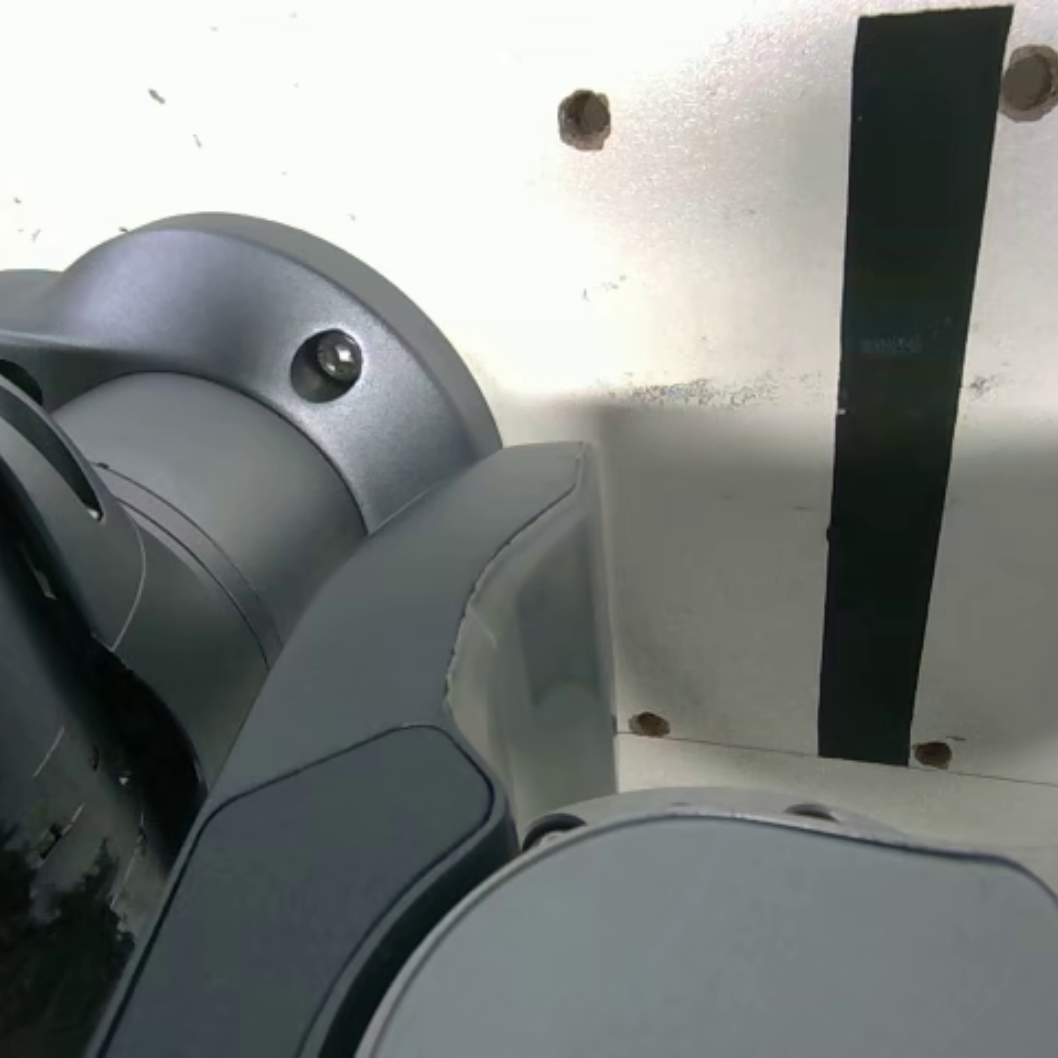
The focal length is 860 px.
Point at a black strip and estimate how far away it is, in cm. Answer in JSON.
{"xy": [924, 67], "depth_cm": 12.1}
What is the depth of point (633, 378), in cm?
15.9
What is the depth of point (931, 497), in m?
0.158
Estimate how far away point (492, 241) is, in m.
0.151
